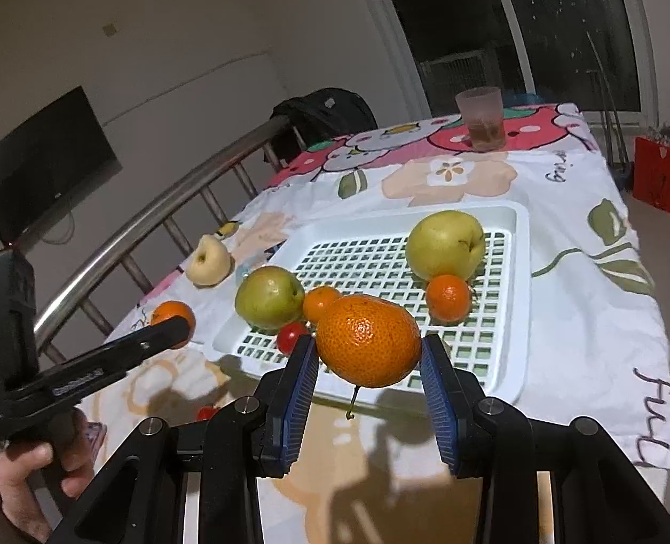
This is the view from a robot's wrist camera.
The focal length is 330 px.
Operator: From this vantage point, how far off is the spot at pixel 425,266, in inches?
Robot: Approximately 10.8 inches.
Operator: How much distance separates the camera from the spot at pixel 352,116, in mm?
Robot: That's 1094 millimetres.
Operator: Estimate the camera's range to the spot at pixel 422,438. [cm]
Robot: That's 20.7 centimetres.
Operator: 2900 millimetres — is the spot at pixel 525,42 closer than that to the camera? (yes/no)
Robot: Yes
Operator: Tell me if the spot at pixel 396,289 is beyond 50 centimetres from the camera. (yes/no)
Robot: No
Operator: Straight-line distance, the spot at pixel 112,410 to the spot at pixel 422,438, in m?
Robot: Somewhere around 0.409 metres.
